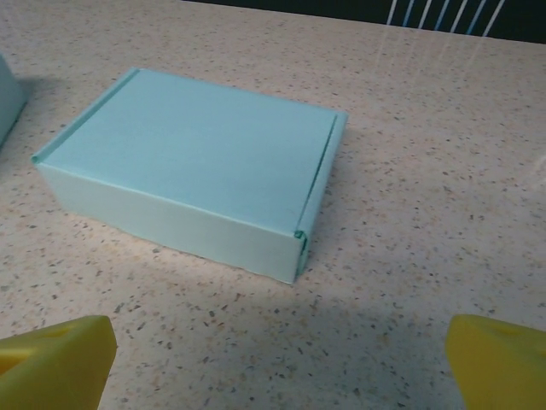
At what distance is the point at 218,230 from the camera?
0.538ft

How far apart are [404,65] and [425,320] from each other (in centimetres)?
26.5

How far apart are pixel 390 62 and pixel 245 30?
0.528 ft

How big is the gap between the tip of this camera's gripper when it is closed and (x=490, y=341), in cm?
5.1

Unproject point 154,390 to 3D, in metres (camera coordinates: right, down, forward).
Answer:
(-0.053, 0.081, 0.147)

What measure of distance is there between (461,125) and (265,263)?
8.44 inches

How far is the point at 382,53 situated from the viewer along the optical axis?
0.348 metres

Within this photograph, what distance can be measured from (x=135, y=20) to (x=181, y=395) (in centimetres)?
38.9

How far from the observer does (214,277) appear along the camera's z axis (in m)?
0.183

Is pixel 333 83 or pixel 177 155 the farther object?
pixel 333 83

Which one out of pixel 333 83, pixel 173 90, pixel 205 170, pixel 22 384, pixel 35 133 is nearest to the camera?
pixel 22 384

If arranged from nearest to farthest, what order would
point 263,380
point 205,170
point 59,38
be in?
1. point 263,380
2. point 205,170
3. point 59,38

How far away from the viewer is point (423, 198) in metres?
0.225

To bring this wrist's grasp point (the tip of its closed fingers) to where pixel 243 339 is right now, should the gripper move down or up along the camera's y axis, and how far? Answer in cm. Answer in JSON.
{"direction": "down", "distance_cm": 2.9}

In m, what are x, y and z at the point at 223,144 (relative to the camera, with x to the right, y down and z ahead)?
(-0.028, -0.036, 0.187)

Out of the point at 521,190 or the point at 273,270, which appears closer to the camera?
the point at 273,270

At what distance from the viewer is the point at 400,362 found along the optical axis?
15.9 cm

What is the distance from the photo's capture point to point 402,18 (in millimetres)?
385

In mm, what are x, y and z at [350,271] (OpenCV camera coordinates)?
(43, 35, 188)

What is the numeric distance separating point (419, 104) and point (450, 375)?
0.223 m

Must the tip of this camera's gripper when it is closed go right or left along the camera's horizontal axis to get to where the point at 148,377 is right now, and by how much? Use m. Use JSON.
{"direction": "left", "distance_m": 0.059}

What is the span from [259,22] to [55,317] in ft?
1.165

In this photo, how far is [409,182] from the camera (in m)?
0.233

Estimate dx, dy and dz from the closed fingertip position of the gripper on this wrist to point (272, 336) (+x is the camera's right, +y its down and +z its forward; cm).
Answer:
(-0.2, 2.8, 7.1)

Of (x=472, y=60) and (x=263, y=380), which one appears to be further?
(x=472, y=60)

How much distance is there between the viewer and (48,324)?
0.163 metres

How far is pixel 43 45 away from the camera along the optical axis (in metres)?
0.329
